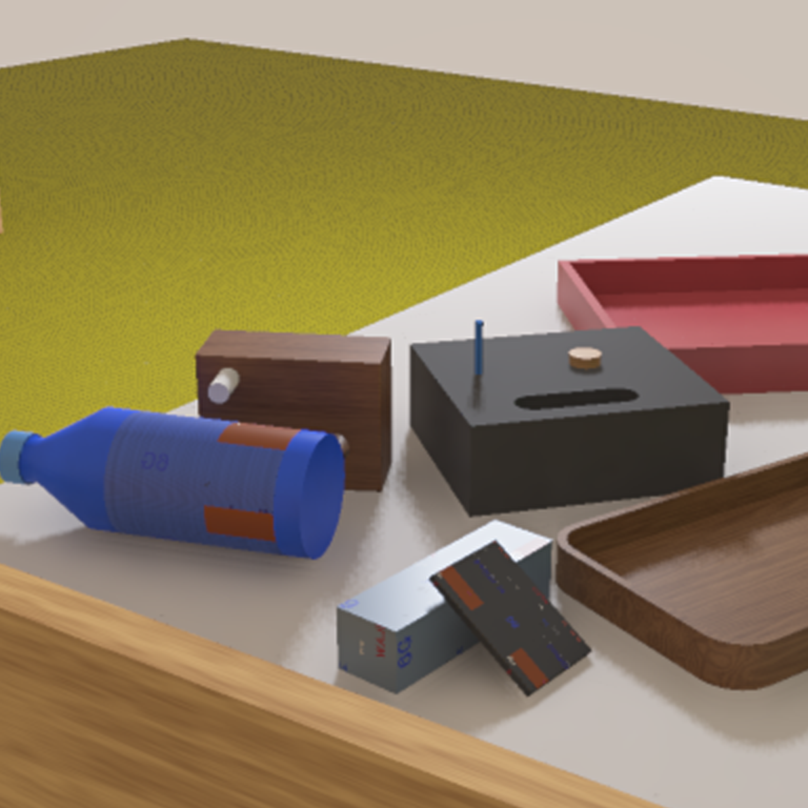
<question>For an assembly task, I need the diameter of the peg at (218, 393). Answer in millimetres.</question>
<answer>12 mm</answer>
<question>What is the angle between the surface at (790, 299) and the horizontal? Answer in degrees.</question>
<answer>1°</answer>
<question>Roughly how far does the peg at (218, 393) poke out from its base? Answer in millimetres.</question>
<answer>25 mm</answer>
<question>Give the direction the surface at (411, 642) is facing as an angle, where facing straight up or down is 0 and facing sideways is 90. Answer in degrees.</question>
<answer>90°</answer>
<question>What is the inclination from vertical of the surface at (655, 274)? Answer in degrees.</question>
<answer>0°</answer>
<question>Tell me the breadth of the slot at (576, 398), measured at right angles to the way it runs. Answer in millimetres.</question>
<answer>24 mm</answer>
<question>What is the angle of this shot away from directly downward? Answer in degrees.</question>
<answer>69°</answer>
